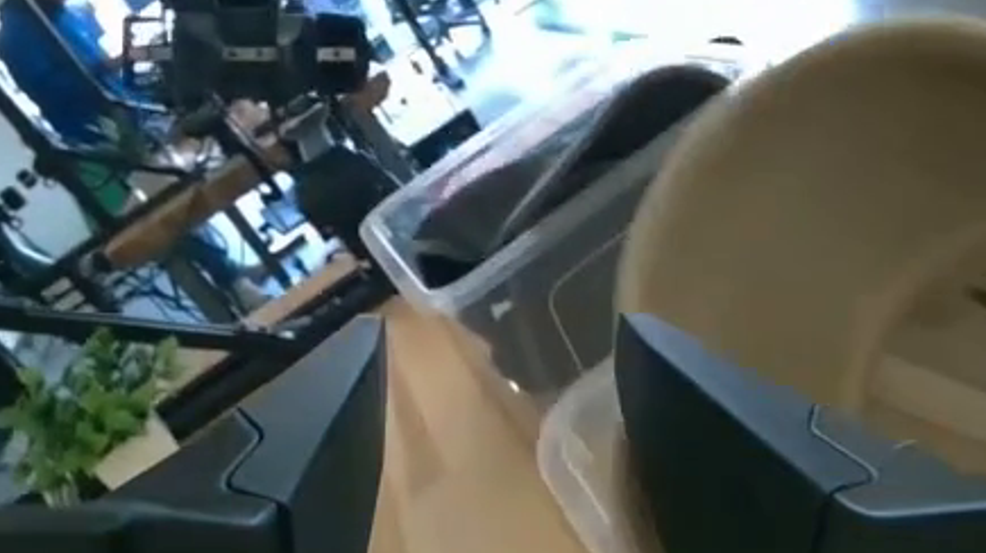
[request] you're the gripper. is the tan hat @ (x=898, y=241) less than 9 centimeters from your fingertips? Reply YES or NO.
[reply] NO
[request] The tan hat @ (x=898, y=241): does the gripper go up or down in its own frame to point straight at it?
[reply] down
